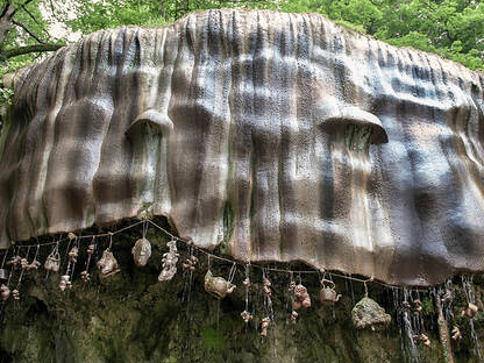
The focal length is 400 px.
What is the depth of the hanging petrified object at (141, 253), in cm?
352.3
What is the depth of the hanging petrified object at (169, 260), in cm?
343.0
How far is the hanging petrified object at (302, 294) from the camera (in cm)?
349.6
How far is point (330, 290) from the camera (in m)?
3.547
